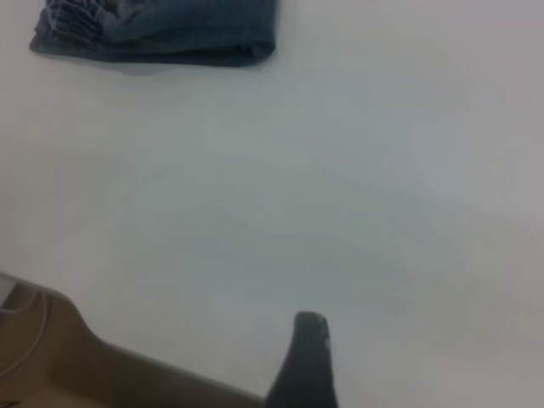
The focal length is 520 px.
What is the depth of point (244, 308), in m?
0.410
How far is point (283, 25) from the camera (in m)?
0.562
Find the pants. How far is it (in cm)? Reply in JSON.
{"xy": [161, 34], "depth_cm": 52.7}
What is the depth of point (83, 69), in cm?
55.3
